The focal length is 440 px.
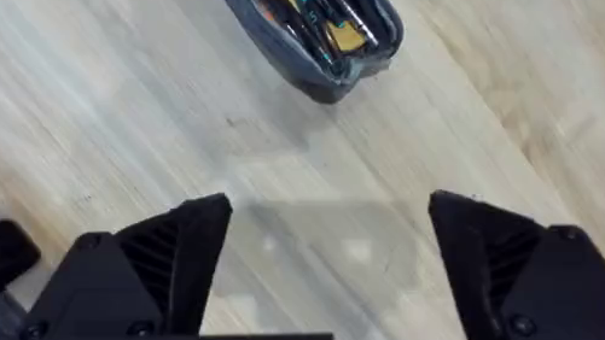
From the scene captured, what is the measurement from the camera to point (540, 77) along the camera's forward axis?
438 millimetres

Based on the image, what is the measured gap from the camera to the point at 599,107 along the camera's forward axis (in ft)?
1.46

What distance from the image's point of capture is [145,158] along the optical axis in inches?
15.83

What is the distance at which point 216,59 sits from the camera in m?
0.41

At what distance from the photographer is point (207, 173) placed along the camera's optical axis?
407 millimetres

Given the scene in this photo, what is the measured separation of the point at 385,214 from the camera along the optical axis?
0.42 meters

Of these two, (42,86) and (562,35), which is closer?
(42,86)

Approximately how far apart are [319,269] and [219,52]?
22.2 cm

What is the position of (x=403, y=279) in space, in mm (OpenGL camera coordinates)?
(99, -107, -425)

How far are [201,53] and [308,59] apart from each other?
0.366ft

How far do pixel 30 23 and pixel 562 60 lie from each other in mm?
503

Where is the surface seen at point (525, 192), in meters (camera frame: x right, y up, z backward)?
(0.227, -0.023, -0.437)

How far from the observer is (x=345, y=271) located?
0.42 metres

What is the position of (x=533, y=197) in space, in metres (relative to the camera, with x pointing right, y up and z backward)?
(0.235, -0.028, -0.437)

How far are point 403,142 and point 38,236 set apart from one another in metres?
0.34

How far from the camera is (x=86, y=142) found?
39.7 cm

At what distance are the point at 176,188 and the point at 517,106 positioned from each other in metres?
0.34

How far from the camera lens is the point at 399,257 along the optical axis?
0.42 m

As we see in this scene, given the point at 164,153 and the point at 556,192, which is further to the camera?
the point at 556,192

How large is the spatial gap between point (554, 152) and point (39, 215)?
491 mm
